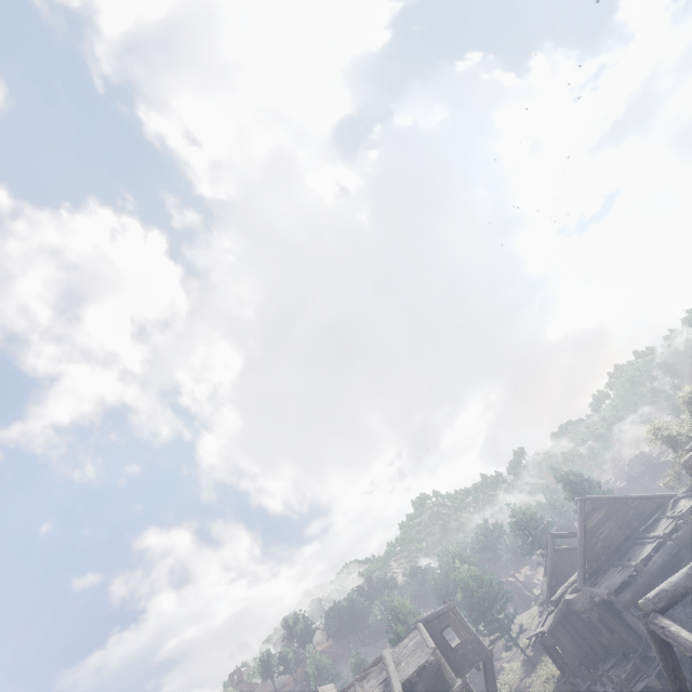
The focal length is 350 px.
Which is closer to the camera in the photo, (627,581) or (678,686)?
(678,686)

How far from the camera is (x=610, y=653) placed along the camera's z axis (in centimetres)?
2039

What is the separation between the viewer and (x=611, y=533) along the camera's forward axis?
68.6 ft

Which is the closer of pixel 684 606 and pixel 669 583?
pixel 669 583

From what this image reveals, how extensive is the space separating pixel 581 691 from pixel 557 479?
66.9 feet

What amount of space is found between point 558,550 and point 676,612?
52.3ft

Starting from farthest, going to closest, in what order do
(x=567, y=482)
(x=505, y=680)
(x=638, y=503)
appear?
(x=567, y=482) → (x=505, y=680) → (x=638, y=503)

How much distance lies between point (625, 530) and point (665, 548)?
294cm

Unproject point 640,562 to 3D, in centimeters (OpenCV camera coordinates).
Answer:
(1535, 1130, 1803)

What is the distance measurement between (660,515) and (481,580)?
66.5 feet

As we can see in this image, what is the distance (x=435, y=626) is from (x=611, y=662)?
31.3 feet

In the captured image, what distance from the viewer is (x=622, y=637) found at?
1806 centimetres

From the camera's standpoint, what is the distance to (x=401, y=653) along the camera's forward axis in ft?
63.2

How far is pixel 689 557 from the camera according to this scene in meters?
17.5

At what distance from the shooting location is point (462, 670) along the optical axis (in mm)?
18891

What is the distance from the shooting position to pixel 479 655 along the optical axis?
19109mm

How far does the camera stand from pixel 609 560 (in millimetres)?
20172

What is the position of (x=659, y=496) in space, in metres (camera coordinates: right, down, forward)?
(19.46, 9.38, 21.52)

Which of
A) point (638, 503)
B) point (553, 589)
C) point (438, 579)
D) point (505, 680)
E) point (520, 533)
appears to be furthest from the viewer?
point (438, 579)

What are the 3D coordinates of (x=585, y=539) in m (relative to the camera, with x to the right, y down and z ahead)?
(14.55, 11.72, 21.02)

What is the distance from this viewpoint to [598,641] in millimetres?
20969

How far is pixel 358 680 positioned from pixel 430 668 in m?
4.79

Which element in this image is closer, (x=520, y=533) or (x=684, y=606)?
(x=684, y=606)
